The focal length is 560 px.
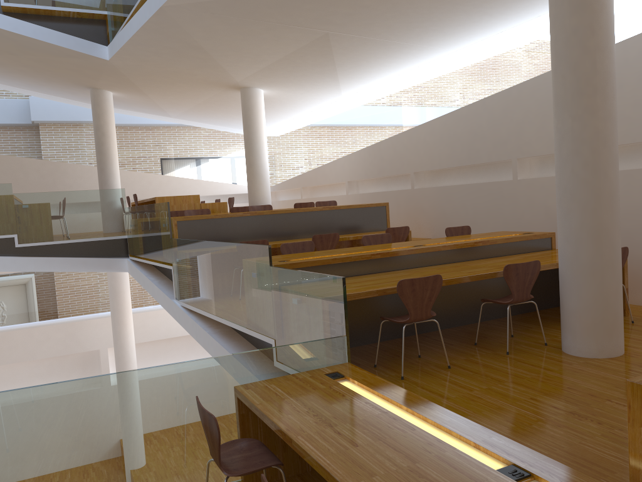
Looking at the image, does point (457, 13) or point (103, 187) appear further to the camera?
point (103, 187)

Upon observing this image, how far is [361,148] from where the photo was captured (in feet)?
34.6

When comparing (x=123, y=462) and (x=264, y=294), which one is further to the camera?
(x=264, y=294)

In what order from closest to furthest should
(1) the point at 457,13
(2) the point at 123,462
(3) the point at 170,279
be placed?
(2) the point at 123,462 < (1) the point at 457,13 < (3) the point at 170,279

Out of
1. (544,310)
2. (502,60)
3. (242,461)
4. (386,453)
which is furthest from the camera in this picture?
(502,60)

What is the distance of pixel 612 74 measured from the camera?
3.92m

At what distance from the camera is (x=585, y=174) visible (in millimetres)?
3951

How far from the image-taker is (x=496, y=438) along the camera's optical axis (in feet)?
7.58

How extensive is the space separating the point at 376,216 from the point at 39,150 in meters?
8.68

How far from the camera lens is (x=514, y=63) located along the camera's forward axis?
23.0 feet

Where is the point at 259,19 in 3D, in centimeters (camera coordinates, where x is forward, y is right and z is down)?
(654, -72, -261)

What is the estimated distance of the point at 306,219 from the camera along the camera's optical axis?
7.72 m

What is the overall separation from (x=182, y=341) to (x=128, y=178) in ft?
14.3

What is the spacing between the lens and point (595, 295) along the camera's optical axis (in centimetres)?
400

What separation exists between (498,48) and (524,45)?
438 millimetres

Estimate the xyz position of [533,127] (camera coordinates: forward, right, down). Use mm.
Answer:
(6672, 2547, -1358)

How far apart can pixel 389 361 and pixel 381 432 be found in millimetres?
1866

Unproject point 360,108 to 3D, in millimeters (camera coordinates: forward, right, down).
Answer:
(10457, 737, -2482)

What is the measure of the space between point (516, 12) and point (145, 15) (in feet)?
14.4

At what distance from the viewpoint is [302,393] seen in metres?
3.01

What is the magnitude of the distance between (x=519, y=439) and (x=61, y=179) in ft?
40.4

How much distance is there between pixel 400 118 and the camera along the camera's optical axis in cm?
930
